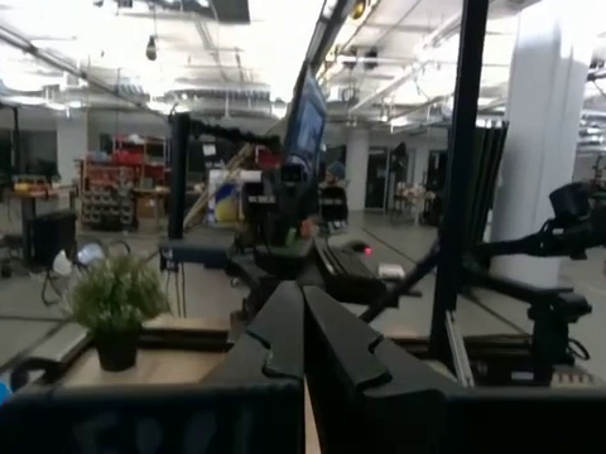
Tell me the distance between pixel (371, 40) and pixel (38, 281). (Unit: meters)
Approx. 4.07 meters.
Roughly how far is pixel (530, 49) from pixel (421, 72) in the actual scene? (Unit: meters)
Approx. 1.18 meters.
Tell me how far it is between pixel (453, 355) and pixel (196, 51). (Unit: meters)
Approx. 4.51 meters.
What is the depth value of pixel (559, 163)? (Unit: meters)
Approx. 3.73 meters.
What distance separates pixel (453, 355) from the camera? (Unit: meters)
Approx. 0.78 meters.
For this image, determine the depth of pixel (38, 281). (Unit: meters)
Approx. 3.15 meters.
